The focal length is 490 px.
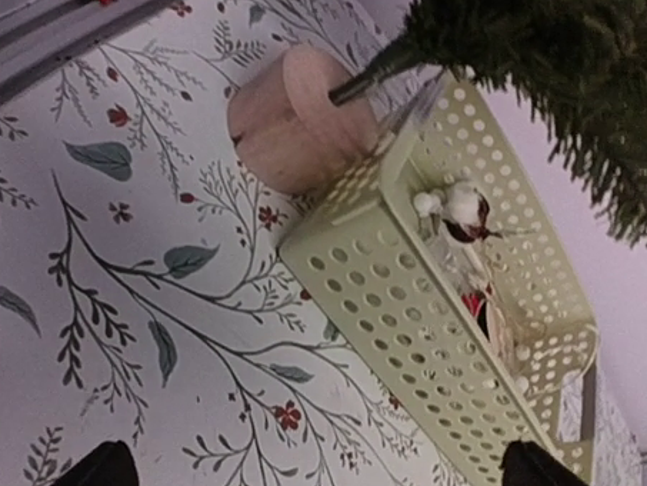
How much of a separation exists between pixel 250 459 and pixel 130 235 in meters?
0.114

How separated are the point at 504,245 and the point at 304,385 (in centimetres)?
25.3

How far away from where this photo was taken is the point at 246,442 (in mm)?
209

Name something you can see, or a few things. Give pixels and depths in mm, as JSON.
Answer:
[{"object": "tree", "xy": [579, 19], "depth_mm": 129}, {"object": "basket wall", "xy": [393, 303], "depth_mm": 239}]

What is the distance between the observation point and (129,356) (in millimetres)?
183

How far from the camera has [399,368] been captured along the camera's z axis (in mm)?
269

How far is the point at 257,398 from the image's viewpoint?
222 millimetres

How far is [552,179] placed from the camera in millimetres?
548

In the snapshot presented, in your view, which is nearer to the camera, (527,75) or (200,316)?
(527,75)

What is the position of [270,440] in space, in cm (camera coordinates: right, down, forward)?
(-2.5, 9.4, 21.9)

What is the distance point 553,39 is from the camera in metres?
0.146

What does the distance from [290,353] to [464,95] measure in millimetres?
239

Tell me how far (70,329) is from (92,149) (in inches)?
3.20

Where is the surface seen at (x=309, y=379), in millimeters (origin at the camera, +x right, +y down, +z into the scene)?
(-7, 72, 250)

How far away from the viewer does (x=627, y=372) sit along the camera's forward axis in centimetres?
72.0

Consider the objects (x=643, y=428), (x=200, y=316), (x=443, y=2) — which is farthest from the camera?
(x=643, y=428)

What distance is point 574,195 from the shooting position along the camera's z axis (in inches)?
21.71

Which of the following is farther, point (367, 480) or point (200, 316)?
point (367, 480)
